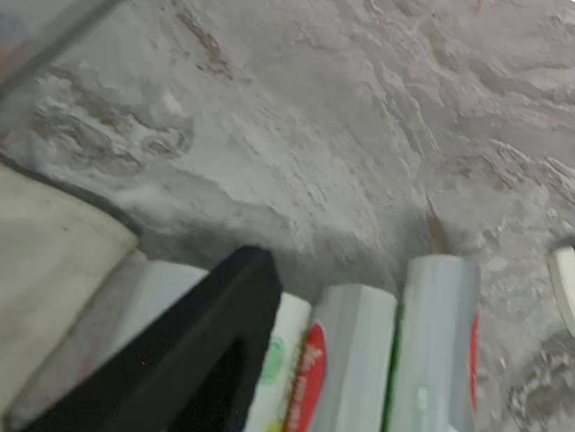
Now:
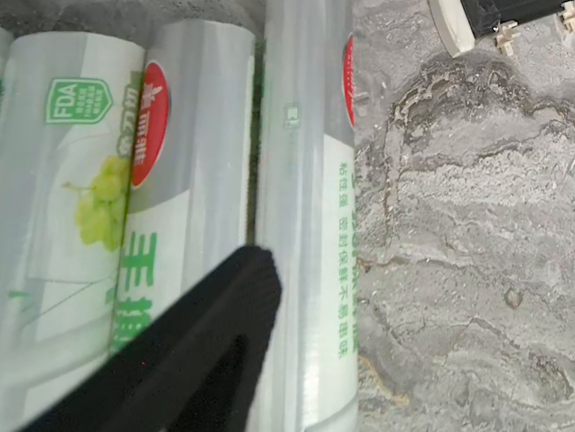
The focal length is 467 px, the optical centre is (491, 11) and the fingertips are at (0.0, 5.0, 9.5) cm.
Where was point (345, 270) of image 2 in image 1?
out of view
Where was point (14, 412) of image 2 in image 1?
out of view
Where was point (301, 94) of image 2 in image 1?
[431, 375]
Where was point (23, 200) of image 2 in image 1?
out of view
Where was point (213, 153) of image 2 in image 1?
[351, 429]
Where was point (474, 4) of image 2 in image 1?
out of view
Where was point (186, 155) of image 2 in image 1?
[330, 429]
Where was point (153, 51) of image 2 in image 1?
[318, 309]
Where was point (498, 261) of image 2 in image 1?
out of view
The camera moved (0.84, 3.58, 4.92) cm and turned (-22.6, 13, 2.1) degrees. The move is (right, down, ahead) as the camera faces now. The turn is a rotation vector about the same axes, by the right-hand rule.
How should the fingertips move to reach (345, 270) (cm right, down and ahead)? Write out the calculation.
Same point in image 1: out of view, so can't triangulate
Depth by eye ~ 22.7 cm
Right of the camera ~ -7.1 cm
Down from the camera ~ 11.8 cm
Offset = (right, down, depth) - fingertips = (-7.1, 11.8, 22.7) - (0.0, 5.0, 9.5) = (-7.1, 6.8, 13.2) cm
Would closing now pinch that exact spot? no
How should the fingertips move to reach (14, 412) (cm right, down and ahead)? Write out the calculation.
Same point in image 1: out of view, so can't triangulate
Depth by eye ~ 15.9 cm
Right of the camera ~ -16.2 cm
Down from the camera ~ 12.8 cm
Offset = (right, down, depth) - fingertips = (-16.2, 12.8, 15.9) - (0.0, 5.0, 9.5) = (-16.2, 7.8, 6.4) cm
Would closing now pinch that exact spot? no
